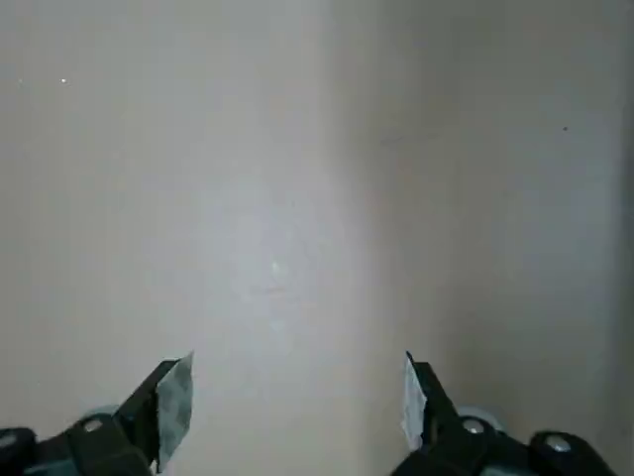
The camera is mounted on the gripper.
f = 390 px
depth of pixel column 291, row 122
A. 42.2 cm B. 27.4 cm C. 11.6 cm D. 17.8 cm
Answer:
A
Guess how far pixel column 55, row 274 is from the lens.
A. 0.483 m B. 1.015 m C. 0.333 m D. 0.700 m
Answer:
A
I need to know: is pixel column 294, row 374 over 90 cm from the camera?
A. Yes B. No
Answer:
B
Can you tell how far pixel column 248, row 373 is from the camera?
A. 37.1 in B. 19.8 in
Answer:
B
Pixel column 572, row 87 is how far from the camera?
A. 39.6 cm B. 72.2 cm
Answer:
A
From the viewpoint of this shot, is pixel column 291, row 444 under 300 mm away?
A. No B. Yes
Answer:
A
